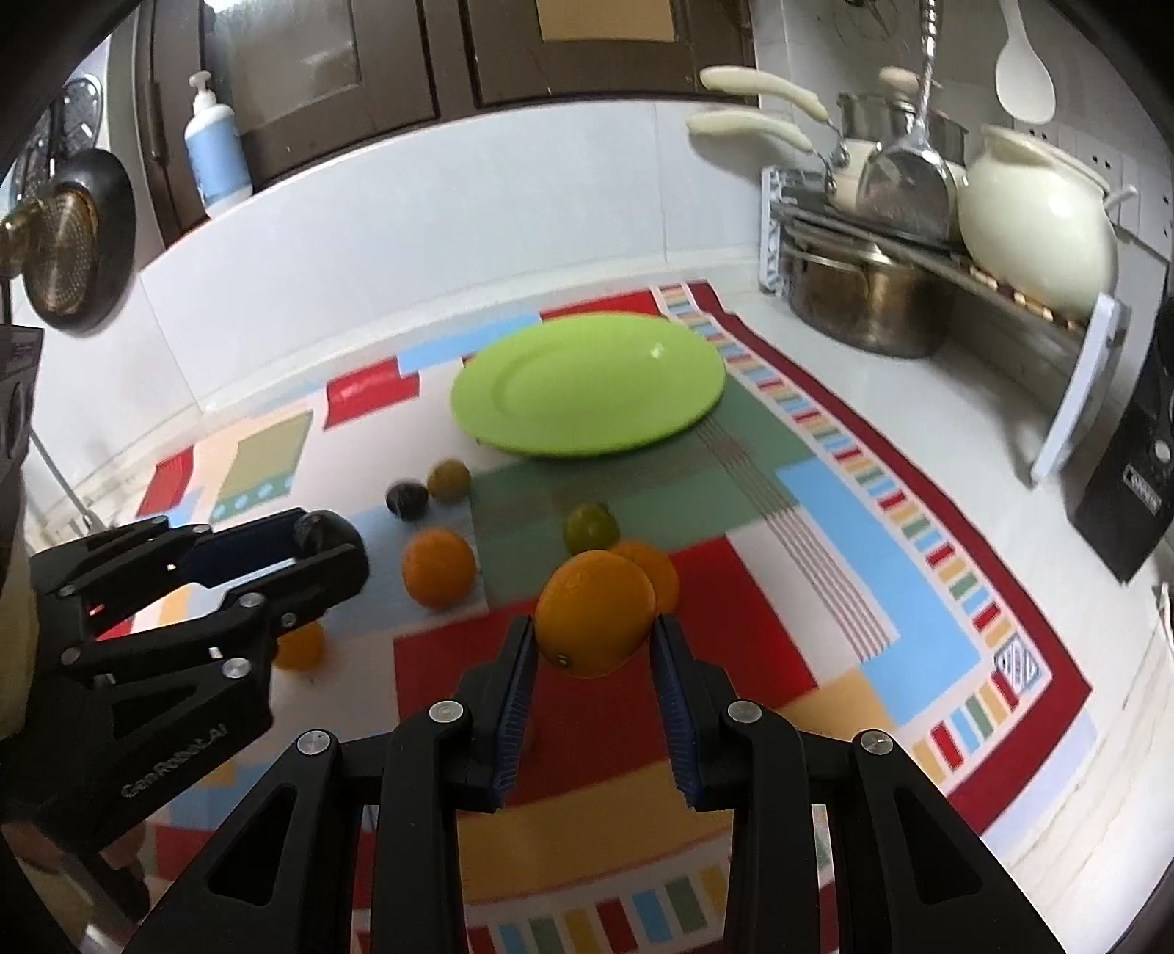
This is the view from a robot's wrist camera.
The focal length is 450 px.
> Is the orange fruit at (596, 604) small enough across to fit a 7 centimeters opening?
yes
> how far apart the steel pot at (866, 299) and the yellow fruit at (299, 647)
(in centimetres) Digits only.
52.1
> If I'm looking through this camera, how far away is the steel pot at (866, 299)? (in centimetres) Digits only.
34.6
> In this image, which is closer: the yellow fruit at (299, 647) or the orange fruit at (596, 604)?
orange fruit
